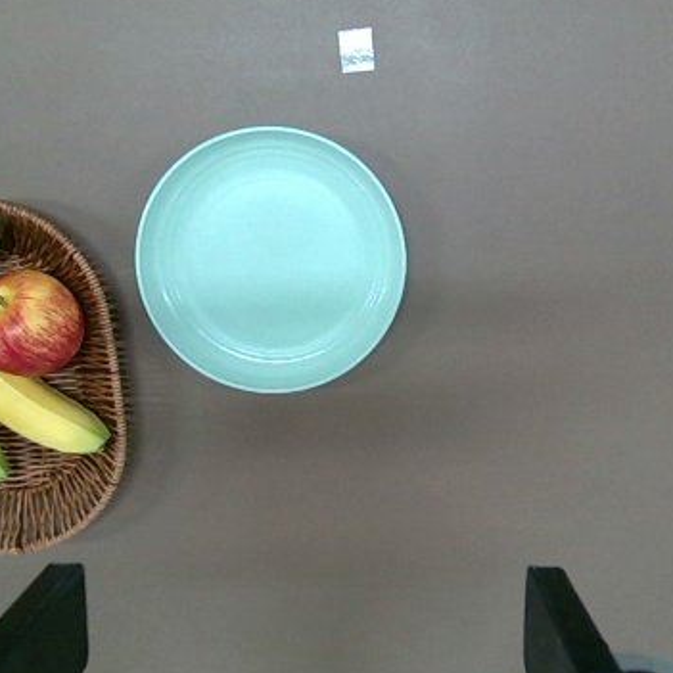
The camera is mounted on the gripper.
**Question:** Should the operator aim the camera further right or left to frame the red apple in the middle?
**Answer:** left

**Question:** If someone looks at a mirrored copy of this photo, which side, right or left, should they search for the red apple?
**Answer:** right

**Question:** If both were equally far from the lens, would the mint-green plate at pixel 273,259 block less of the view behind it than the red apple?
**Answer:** no

